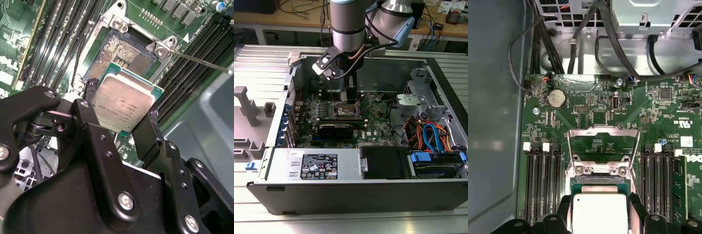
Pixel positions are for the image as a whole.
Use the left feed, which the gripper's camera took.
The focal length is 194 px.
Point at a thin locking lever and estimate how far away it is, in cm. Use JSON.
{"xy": [203, 61], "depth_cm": 13.4}
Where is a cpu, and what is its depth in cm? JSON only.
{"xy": [125, 100], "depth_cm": 14.8}
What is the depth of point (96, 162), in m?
0.07
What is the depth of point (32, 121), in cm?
9.8
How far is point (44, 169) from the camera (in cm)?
29.0
